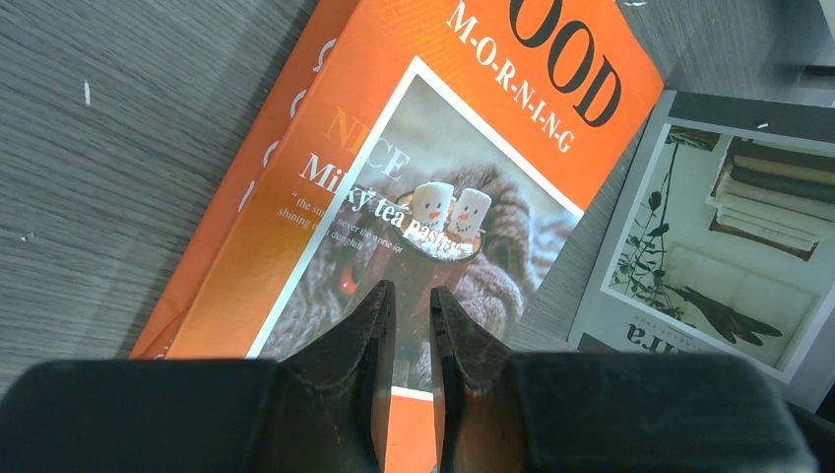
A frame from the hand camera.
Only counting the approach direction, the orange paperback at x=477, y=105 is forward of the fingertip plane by 8 cm.
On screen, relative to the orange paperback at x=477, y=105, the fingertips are lower.
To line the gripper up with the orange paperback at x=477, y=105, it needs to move 3 cm to the right.
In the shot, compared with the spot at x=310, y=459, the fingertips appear higher.
